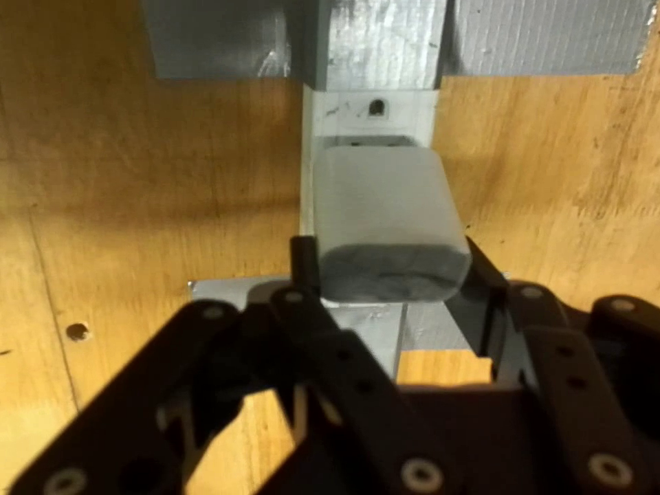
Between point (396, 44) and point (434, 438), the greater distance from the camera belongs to point (396, 44).
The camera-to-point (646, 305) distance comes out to 5 in.
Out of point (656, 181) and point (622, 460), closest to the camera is point (622, 460).
